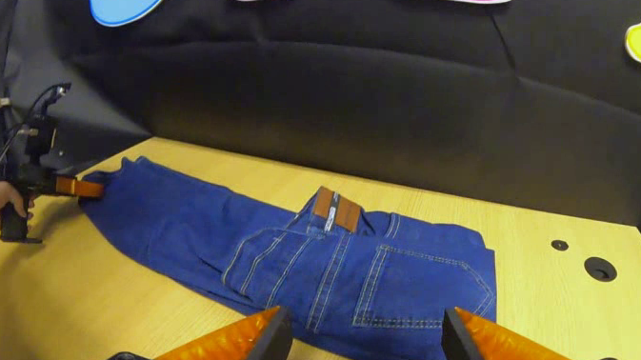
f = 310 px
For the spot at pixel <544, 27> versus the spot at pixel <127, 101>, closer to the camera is the spot at pixel <544, 27>.
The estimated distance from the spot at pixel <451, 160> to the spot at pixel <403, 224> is one hundred forty millimetres.
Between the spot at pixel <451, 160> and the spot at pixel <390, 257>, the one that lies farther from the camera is the spot at pixel <451, 160>.
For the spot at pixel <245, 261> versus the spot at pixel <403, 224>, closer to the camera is the spot at pixel <245, 261>.
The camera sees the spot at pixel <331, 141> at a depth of four hundred sixty-seven millimetres.
